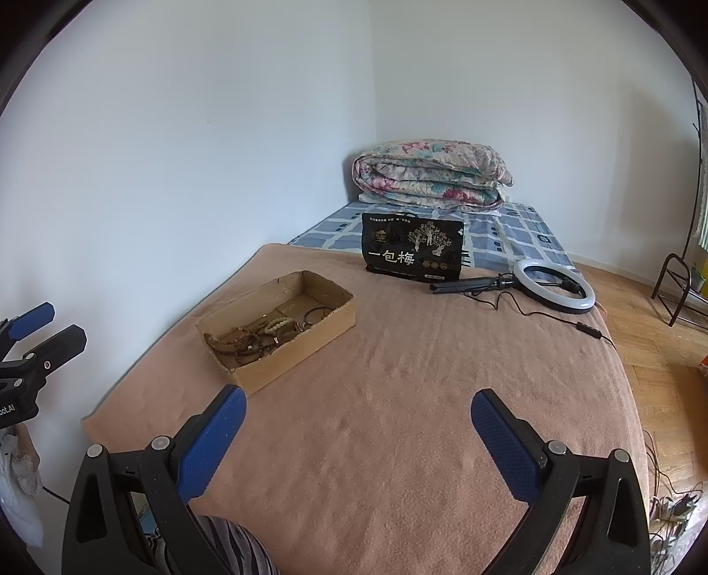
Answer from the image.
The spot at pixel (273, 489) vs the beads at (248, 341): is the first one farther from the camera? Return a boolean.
False
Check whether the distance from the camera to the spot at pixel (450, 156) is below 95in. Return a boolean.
True
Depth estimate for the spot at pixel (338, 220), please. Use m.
Around 1.093m.
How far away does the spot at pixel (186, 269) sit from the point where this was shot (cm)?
Approximately 56.3cm.
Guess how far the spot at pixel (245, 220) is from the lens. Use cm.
It's roughly 71.7cm from the lens.
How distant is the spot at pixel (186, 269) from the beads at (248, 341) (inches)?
They're about 11.0in apart.
